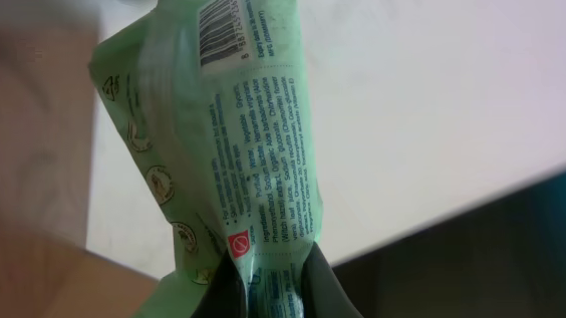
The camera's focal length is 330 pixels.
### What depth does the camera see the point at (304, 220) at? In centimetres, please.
7.8

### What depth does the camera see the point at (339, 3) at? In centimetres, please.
19.5

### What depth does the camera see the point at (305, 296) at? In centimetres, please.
6.6

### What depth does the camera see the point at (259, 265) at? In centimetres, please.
7.7

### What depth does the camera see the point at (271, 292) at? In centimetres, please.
6.9

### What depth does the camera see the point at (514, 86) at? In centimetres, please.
21.4

